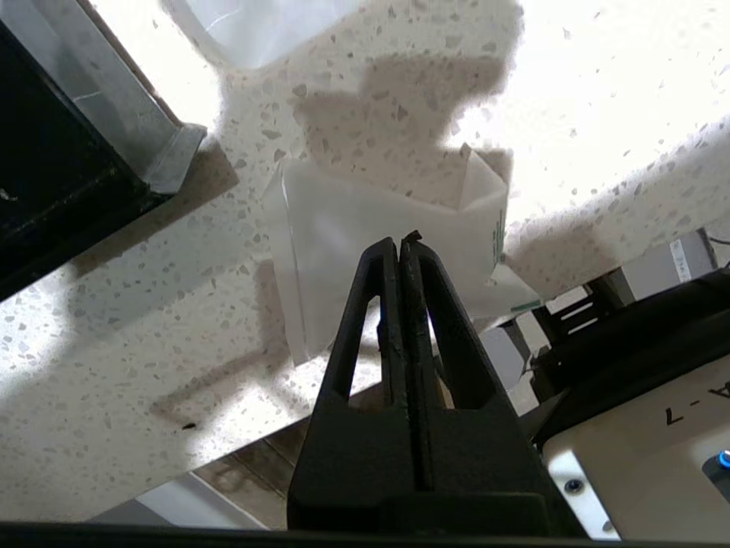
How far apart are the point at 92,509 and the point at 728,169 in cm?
32.6

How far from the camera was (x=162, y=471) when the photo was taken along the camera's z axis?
0.787 feet

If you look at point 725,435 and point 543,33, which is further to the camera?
point 725,435

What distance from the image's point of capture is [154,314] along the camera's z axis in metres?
0.19

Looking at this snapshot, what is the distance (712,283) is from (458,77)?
1.114 feet

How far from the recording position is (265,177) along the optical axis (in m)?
0.16

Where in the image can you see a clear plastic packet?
(357,236)

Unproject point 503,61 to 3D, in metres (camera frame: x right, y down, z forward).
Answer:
(0.042, -0.065, 0.152)

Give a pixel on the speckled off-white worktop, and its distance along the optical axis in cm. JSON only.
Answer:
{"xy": [98, 326], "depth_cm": 19.1}

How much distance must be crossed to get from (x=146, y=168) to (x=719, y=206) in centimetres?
19.8

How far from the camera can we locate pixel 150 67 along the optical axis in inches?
5.68

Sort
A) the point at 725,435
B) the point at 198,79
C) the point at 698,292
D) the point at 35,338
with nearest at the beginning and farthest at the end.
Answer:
1. the point at 198,79
2. the point at 35,338
3. the point at 725,435
4. the point at 698,292

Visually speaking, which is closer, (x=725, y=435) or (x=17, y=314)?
(x=17, y=314)

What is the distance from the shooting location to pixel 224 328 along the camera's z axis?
196mm

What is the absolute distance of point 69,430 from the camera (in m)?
0.22

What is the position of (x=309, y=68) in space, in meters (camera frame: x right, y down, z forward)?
(-0.017, -0.061, 0.148)

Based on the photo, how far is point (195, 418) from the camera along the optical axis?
222 millimetres

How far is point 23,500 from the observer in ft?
0.80

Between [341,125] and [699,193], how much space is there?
135mm
